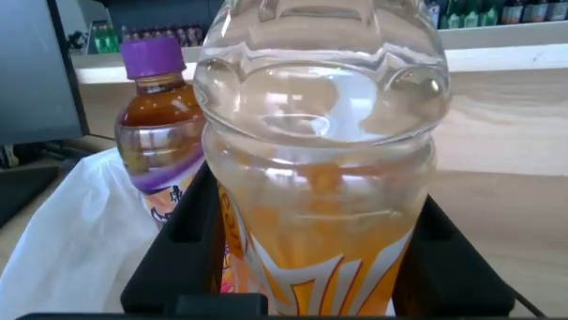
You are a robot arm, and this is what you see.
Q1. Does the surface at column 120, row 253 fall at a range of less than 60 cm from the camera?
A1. Yes.

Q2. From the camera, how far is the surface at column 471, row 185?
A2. 39.3 cm.

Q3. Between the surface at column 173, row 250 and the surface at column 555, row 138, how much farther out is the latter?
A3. 29.8 cm.

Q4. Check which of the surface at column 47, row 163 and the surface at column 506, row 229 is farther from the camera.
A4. The surface at column 47, row 163.

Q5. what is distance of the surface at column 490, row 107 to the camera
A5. 37.5 cm.

